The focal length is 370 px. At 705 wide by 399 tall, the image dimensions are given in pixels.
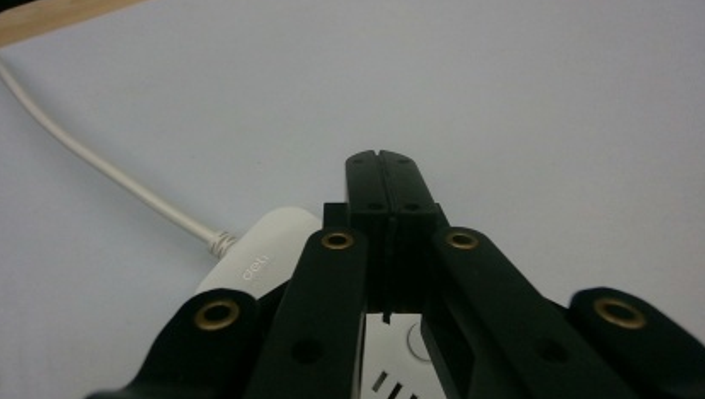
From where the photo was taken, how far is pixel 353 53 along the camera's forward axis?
27.8 cm

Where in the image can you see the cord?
(101, 166)

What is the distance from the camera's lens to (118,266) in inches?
7.74

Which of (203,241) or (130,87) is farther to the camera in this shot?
(130,87)

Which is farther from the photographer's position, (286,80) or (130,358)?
(286,80)

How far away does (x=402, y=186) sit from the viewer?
0.096 meters

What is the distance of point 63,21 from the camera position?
316 mm

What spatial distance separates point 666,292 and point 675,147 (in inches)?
3.80

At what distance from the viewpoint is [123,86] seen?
0.889ft

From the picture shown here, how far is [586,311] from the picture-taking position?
6.1 cm

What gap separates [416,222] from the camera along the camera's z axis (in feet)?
0.278

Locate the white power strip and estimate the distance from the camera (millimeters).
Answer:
(259, 266), 158 millimeters

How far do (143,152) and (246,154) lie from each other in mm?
68

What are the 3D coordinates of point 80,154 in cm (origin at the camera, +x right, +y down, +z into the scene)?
(-16.4, -2.7, 22.1)

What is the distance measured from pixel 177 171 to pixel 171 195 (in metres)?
0.017

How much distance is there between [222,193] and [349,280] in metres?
0.172

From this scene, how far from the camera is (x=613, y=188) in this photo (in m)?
0.208

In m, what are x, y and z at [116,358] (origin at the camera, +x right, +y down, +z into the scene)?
(-0.112, 0.075, 0.173)

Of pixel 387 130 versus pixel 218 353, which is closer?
pixel 218 353
